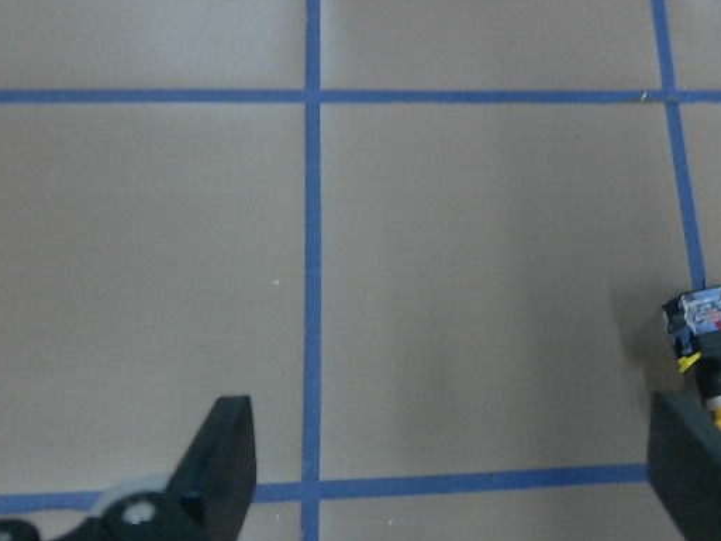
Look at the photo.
1. The surface at 172,351 is how far from the camera? (Unit: centimetres)
Approximately 37.2 centimeters
2. So how far away from us is the surface at 89,410 in this picture? (Unit: centimetres)
Approximately 36.0 centimeters
3. Is the surface at 302,495 at a shallower depth than the surface at 637,26? (Y/N)
Y
4. what is distance between the surface at 302,495 and the surface at 637,26
(Unit: centimetres)
Approximately 37.7 centimeters
5. I need to know: is the surface at 152,266 over 20 centimeters from the camera? (Y/N)
Y
6. Quick one: depth of the surface at 413,297? (Unit: centimetres)
Approximately 38.8 centimeters
7. Give me the depth of the surface at 65,265. (Unit: centimetres)
Approximately 38.6 centimeters
